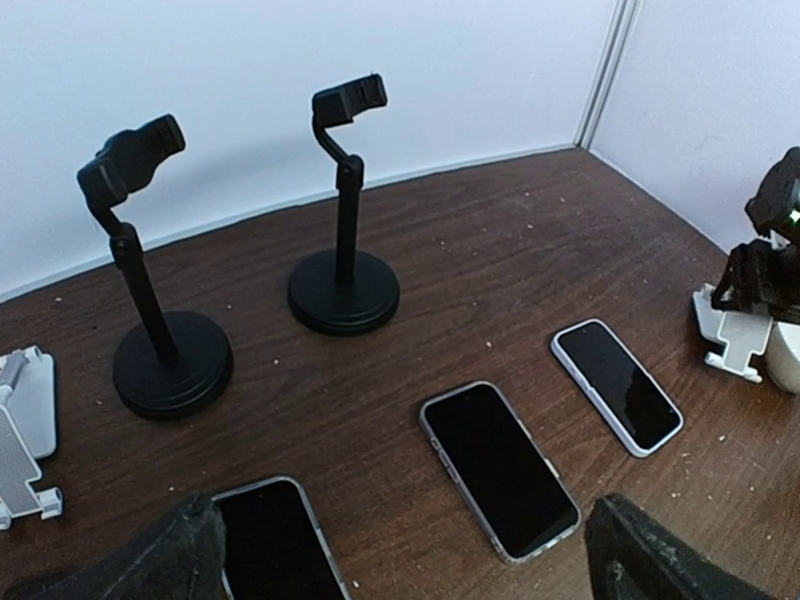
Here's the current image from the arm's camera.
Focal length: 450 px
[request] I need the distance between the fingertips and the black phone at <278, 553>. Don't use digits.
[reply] Twenty-two centimetres.
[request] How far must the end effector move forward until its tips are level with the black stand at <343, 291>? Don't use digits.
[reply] Thirty-three centimetres.
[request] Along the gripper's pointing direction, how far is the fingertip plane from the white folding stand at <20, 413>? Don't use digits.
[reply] Fifteen centimetres.
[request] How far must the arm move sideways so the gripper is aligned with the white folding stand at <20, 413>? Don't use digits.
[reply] Thirty-four centimetres left.
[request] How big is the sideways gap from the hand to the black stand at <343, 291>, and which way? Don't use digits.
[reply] Six centimetres left.
